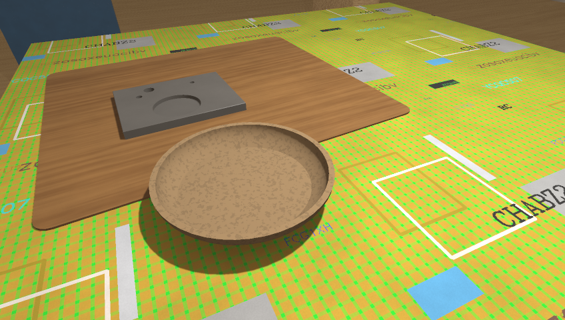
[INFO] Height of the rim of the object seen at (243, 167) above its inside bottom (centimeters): 2
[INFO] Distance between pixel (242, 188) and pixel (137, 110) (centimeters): 18
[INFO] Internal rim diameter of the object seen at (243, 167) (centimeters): 13
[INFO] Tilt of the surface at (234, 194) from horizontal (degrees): 0
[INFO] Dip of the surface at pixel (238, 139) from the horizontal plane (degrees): 45
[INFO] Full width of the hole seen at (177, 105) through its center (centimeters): 5
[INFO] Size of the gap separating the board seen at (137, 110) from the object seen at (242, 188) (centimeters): 6
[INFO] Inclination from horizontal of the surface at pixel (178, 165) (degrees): 48
